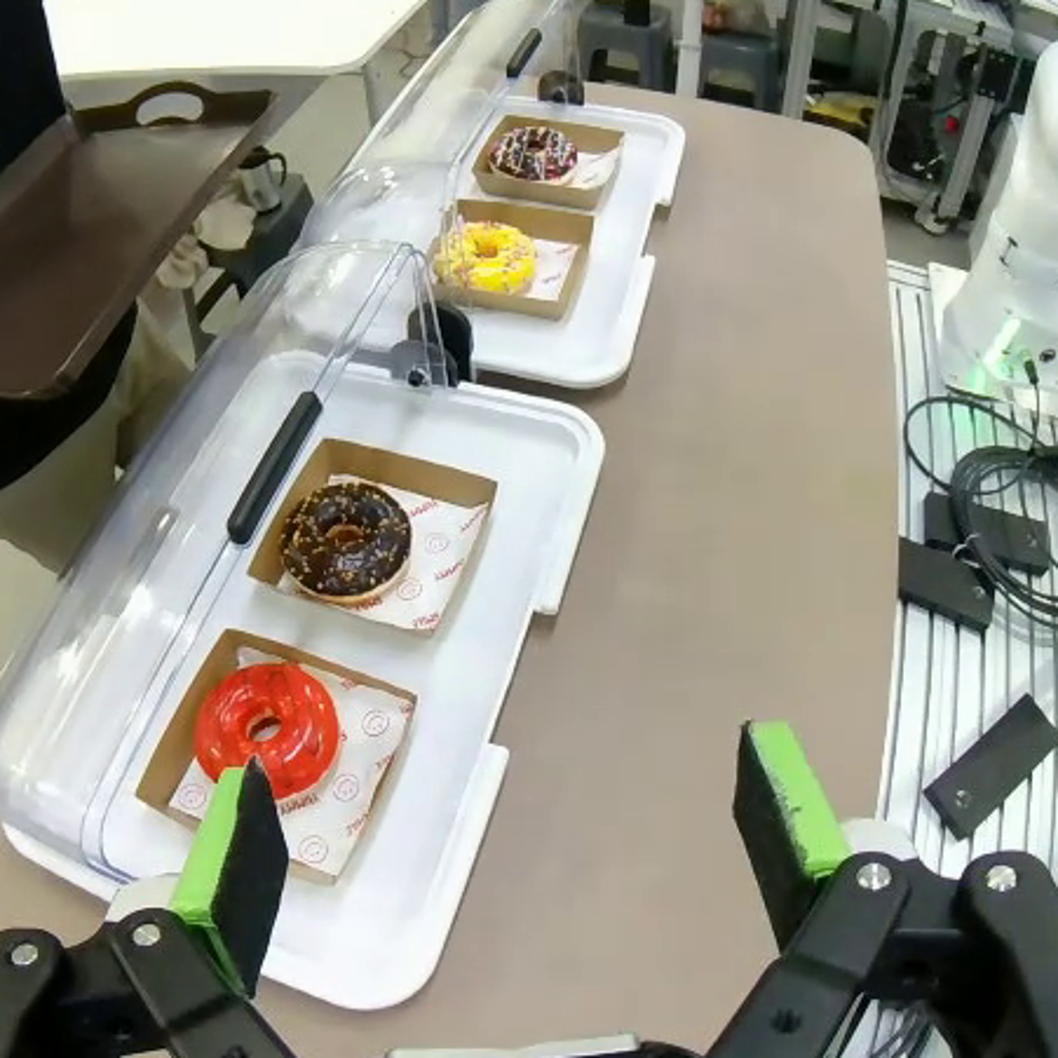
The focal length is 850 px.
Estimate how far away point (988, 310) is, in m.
0.818
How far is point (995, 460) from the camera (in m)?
0.786
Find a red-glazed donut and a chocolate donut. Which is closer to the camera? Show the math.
Red-glazed donut: pixel (268, 695), depth ≈ 52.0 cm
Chocolate donut: pixel (346, 543), depth ≈ 59.1 cm
Compare the depths: 52.0 < 59.1
Answer: red-glazed donut
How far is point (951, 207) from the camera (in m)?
2.169
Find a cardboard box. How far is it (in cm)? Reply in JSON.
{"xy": [597, 139], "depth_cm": 88.8}
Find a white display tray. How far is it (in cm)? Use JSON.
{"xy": [355, 941], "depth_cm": 45.3}
